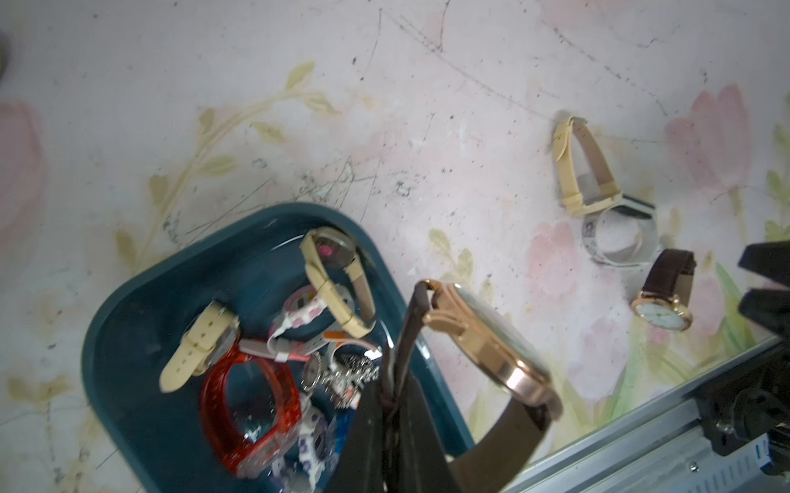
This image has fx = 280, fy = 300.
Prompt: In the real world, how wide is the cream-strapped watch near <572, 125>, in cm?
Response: About 4.4 cm

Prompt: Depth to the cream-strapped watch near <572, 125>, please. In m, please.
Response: About 0.233 m

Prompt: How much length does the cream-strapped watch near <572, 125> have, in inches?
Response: About 3.0 in

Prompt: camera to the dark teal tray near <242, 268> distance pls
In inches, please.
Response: About 8.1 in

